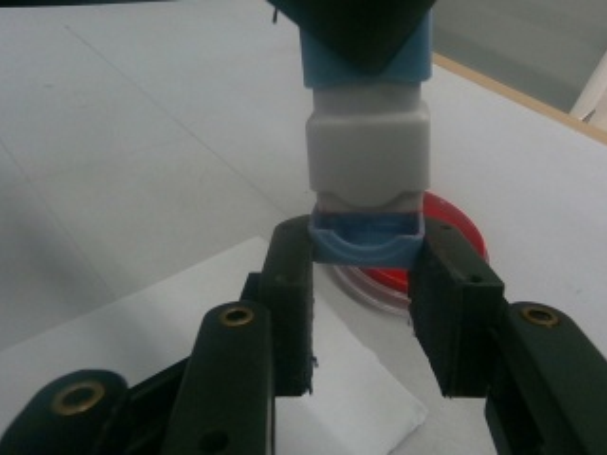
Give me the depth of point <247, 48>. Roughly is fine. 15 inches
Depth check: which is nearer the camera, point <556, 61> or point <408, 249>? Point <408, 249>
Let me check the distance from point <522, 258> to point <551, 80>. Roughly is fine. 60 inches
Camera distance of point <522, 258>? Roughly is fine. 9 inches
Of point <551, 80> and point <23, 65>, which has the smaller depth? Point <23, 65>
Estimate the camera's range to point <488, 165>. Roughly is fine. 11 inches
